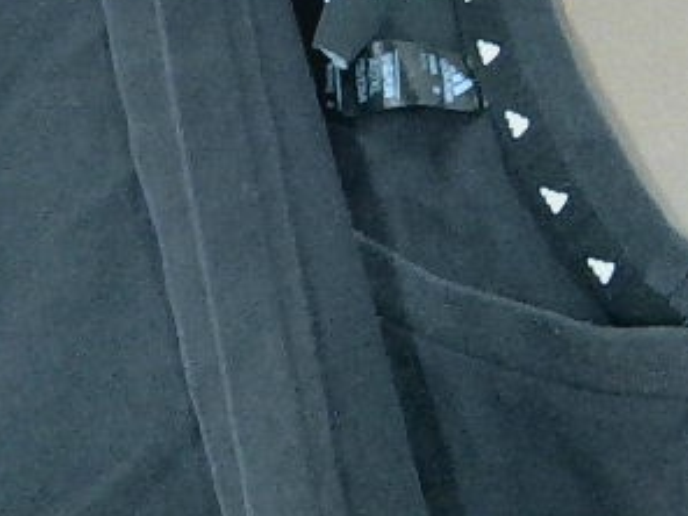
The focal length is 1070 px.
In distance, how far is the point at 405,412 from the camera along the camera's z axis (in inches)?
10.61

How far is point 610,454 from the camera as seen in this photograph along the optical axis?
0.265 m

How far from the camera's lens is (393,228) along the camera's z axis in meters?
0.288

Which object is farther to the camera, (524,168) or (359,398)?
(524,168)

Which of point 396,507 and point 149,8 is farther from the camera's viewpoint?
point 149,8

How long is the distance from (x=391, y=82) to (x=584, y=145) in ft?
0.173

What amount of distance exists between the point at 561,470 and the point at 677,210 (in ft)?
0.249

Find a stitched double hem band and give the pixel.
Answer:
[217,212]

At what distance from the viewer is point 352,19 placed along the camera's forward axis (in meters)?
0.291

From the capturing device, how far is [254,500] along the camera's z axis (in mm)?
247

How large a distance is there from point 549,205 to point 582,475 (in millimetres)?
68

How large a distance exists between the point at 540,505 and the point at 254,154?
10.8 centimetres

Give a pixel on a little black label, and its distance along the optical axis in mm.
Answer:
(391, 73), 290 mm

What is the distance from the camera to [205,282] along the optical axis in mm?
260

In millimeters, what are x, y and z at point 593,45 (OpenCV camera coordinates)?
(67, -58, 295)

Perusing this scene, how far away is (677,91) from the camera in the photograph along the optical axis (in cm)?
29.3

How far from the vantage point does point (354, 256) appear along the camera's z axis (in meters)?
0.264

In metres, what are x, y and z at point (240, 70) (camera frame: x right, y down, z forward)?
(-0.026, -0.048, 0.270)
